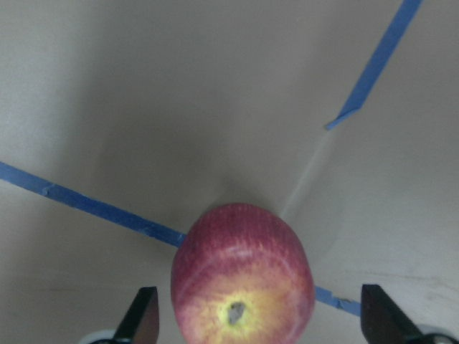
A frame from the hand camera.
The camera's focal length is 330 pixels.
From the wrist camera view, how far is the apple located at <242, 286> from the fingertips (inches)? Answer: about 0.7 in
